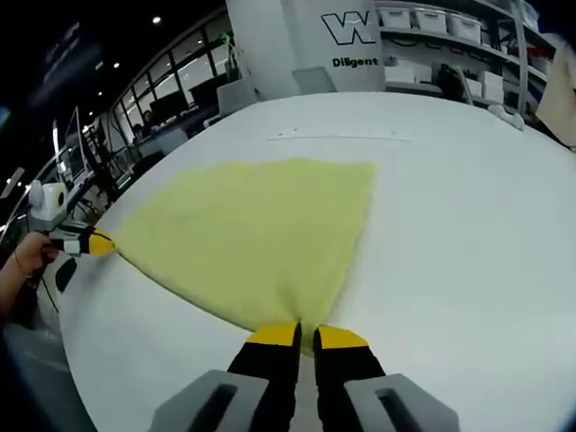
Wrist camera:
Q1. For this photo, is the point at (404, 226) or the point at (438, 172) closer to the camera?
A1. point at (404, 226)

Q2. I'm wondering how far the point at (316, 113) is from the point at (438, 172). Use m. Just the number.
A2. 0.396

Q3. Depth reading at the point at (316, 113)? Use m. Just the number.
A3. 0.514

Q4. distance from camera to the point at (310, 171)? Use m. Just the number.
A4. 0.259

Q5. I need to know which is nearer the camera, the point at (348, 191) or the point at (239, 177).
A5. point at (348, 191)

